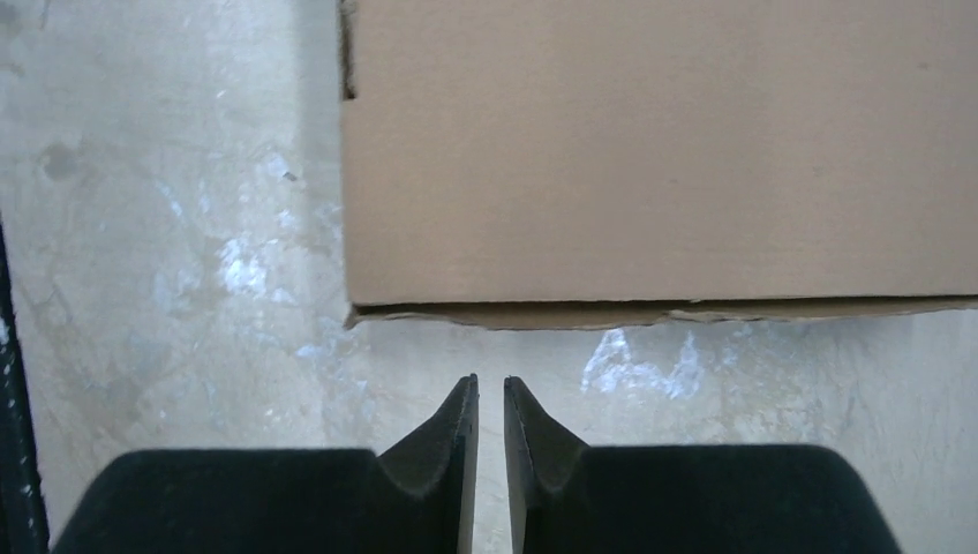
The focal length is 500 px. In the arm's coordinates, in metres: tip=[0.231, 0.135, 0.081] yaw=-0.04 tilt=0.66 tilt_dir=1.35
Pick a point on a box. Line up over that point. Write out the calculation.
Box: pixel (630, 161)
Spot straight below the gripper: (469, 315)
Gap right in the picture ≈ 0.047 m
Gap up in the picture ≈ 0.062 m
Picture right, in the arm's axes = (cos(yaw), sin(yaw)) = (cos(-0.04), sin(-0.04)) = (0.999, -0.040)
Picture up, in the arm's axes = (-sin(yaw), cos(yaw)) = (0.040, 0.999)
Move = gap right × picture right + gap up × picture up = 0.047 × (0.999, -0.040) + 0.062 × (0.040, 0.999) = (0.049, 0.060) m
Target = tip + move = (0.231, 0.135) + (0.049, 0.060) = (0.280, 0.195) m
Length of the move = √(0.049² + 0.060²) = 0.077 m
Lined up before the move (within 0.02 m)? 0.077 ≥ 0.02, so no
